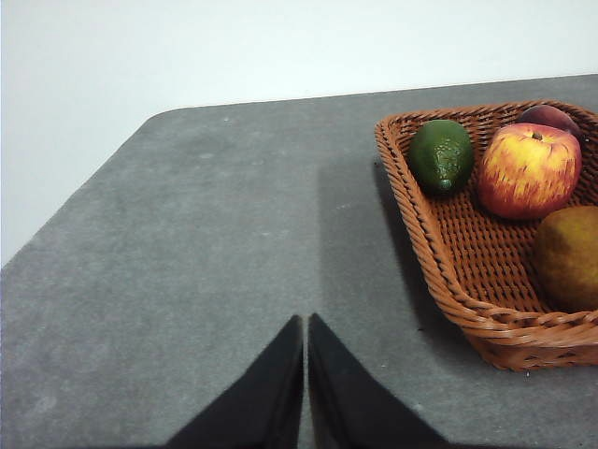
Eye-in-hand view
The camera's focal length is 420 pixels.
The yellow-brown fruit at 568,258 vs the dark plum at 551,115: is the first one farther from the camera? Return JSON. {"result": false}
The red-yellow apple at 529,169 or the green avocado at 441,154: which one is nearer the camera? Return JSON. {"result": "red-yellow apple"}
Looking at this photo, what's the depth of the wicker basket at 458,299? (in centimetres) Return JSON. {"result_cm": 20.5}
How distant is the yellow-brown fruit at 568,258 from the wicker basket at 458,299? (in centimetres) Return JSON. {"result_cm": 8.6}
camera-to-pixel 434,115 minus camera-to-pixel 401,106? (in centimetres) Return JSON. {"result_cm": -22.9}
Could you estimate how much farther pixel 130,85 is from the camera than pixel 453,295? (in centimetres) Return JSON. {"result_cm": 48.4}
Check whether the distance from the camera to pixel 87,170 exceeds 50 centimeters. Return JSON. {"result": true}
